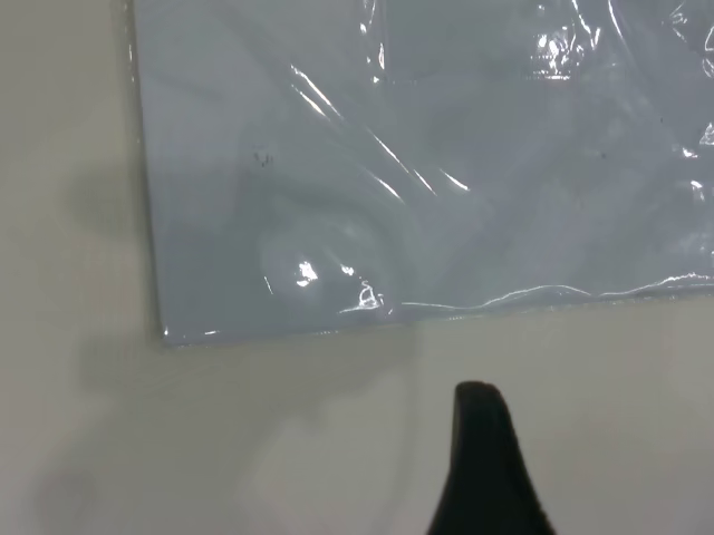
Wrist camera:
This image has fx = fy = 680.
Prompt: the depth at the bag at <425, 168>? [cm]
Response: approx. 34.4cm

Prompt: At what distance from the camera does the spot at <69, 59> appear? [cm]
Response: approx. 30.7cm

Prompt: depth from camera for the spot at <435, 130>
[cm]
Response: approx. 34.4cm

